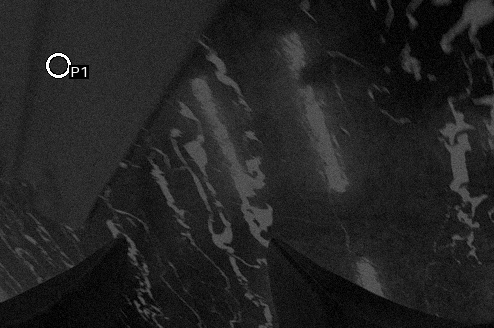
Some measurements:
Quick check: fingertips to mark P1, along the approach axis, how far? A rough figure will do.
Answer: 159 mm
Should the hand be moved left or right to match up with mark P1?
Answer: Left
